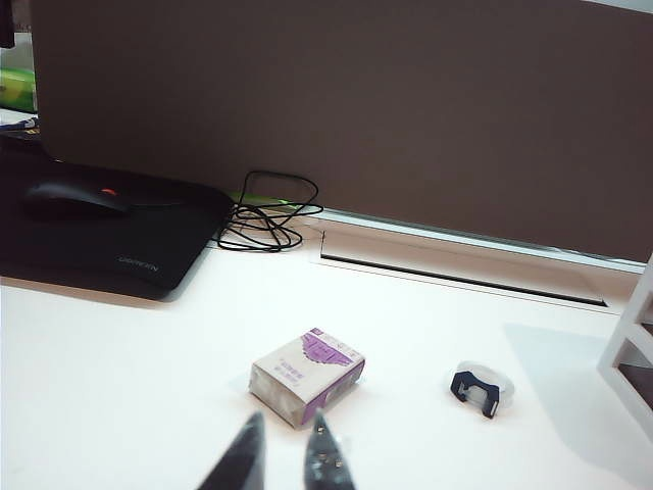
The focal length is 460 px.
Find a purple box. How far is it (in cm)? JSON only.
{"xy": [307, 375], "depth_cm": 33.9}
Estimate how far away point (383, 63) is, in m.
0.60
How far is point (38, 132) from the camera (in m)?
0.74
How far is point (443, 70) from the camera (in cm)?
59.7
